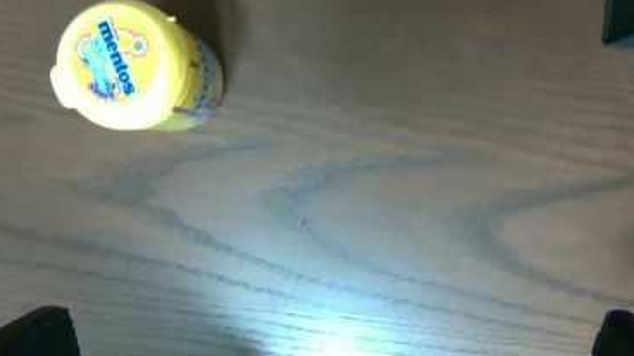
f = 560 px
Looking through the camera, the point at [161, 251] is about 332 mm away.
The point at [564, 119] lies at roughly 313 mm from the camera.
The point at [233, 289] appears at a camera distance of 331 mm.
The straight-line distance between the point at [114, 349] and the point at [62, 135] is 130 mm.
The photo places the point at [428, 112] at a depth of 317 mm.
